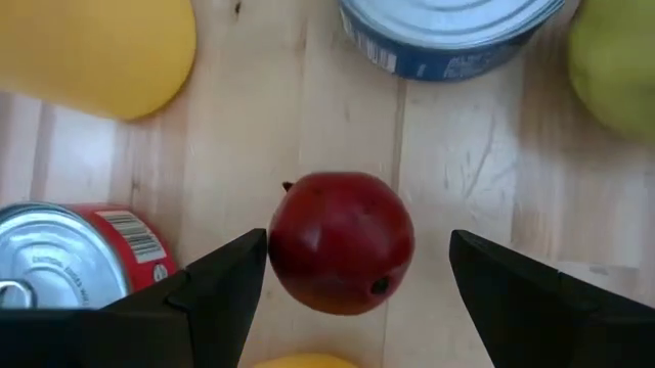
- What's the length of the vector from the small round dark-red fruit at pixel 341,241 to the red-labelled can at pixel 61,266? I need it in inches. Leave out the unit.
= 4.4
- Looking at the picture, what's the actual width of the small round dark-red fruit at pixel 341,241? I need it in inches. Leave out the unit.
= 1.7
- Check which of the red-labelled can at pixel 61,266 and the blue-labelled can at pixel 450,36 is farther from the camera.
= red-labelled can
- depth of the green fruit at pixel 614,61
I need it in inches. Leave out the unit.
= 3.4
